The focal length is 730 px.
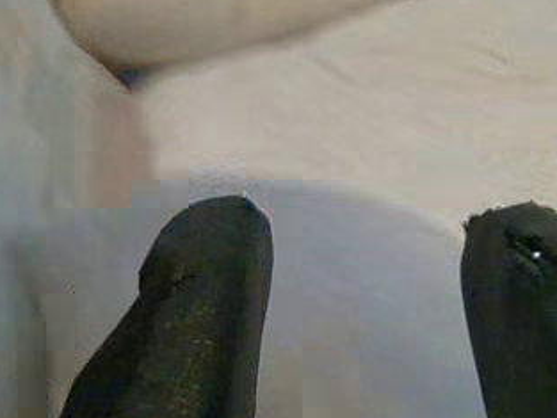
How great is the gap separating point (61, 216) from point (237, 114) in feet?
1.40

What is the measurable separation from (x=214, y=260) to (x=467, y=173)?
0.56 m

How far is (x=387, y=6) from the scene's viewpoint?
1044 mm

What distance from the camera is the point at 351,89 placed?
82.8cm

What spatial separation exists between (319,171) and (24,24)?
1.005 ft

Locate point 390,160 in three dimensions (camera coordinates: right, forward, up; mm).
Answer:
(104, 668, 44)

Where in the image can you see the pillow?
(339, 342)

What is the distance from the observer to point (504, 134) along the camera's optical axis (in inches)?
26.16

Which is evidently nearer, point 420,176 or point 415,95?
point 420,176

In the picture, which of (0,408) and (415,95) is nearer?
(0,408)

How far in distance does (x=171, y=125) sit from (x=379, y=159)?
287 mm

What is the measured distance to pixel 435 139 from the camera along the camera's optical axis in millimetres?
688

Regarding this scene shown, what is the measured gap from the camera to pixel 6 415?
268 mm

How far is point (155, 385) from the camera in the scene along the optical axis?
0.06 meters

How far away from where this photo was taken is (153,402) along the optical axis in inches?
2.45

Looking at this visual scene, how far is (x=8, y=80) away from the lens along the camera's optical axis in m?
0.51

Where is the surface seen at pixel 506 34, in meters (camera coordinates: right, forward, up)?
(0.275, 0.858, 0.210)

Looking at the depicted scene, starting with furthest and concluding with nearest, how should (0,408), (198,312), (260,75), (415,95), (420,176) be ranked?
(260,75) > (415,95) > (420,176) > (0,408) > (198,312)
